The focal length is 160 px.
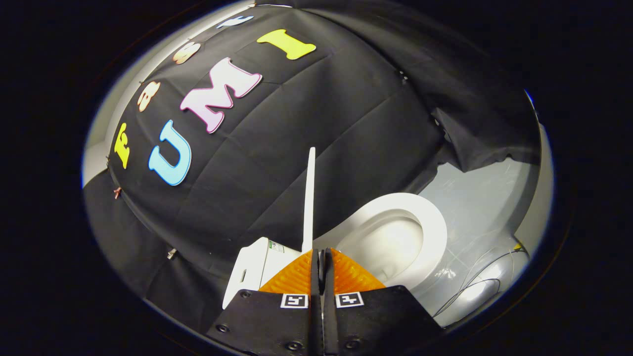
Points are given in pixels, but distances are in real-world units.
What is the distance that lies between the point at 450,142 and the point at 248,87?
1.167 m

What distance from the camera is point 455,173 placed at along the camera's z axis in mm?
645

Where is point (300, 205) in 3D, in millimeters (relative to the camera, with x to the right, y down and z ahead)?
(-94, 112, 750)

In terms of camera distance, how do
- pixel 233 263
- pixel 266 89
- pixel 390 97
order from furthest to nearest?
pixel 233 263 > pixel 390 97 > pixel 266 89

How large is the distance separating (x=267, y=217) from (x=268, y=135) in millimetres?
436

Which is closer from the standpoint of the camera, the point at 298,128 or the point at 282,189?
the point at 298,128

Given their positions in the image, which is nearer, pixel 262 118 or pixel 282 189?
pixel 262 118

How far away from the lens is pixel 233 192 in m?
0.670

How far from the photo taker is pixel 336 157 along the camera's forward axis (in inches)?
27.64

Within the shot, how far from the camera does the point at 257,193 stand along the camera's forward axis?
0.693 meters

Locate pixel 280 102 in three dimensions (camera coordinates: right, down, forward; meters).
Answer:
(-0.168, -0.393, 0.578)

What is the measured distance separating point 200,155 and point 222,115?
0.230 metres

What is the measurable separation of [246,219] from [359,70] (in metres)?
0.995

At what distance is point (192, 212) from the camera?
0.657 metres

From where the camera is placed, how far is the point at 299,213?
764 millimetres

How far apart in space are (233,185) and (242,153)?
175 millimetres

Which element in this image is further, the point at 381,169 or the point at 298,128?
the point at 381,169

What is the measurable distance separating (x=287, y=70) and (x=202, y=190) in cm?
74.6

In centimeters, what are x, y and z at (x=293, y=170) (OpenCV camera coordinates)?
(-12.0, -7.0, 68.8)

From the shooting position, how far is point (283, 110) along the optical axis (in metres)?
0.593

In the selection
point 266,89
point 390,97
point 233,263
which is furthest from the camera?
point 233,263

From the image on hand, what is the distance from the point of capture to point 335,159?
27.71 inches

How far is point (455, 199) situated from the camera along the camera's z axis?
0.553m
